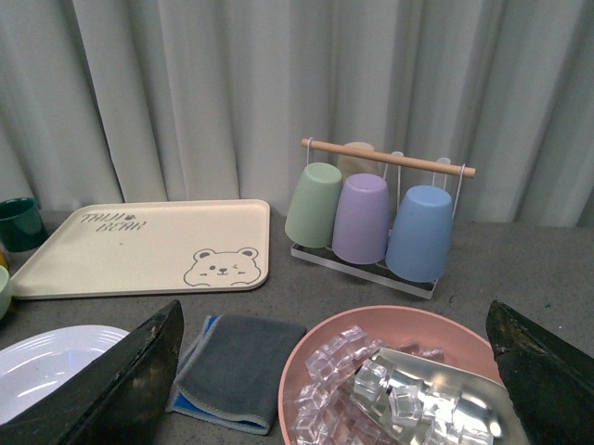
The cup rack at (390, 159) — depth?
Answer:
~20.4 inches
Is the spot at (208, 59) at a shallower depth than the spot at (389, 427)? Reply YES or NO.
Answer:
NO
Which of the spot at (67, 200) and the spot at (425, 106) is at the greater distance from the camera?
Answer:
the spot at (67, 200)
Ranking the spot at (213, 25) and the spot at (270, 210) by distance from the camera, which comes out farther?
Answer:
the spot at (270, 210)
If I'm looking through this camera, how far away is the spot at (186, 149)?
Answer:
~26.2 inches
